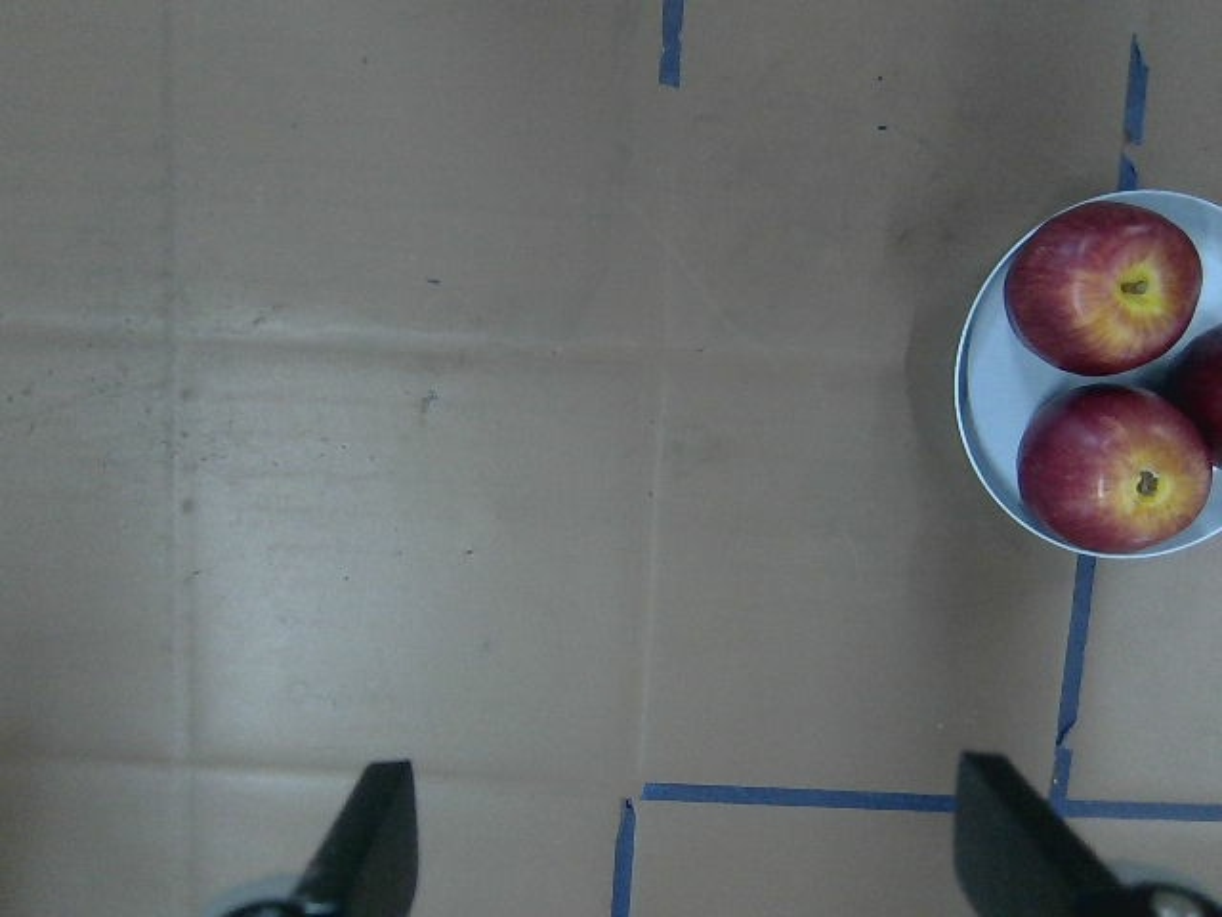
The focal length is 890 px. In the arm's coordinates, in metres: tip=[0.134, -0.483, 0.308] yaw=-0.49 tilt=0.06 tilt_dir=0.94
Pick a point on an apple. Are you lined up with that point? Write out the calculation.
Apple: pixel (1104, 281)
Going straight down, the gripper lands at: (635, 538)
Offset right in the image ≈ 0.205 m
Offset up in the image ≈ 0.117 m
Image right, in the arm's axes = (cos(yaw), sin(yaw)) = (cos(-0.49), sin(-0.49)) = (0.882, -0.471)
Image up, in the arm's axes = (-sin(yaw), cos(yaw)) = (0.471, 0.882)
Move = offset right * image right + offset up * image up = 0.205 * (0.882, -0.471) + 0.117 * (0.471, 0.882) = (0.236, 0.007) m
New position = tip + move = (0.134, -0.483) + (0.236, 0.007) = (0.370, -0.476) m
Length of the move = sqrt(0.236^2 + 0.007^2) = 0.236 m
Lined up (within 0.02 m)? 0.236 >= 0.02, so no
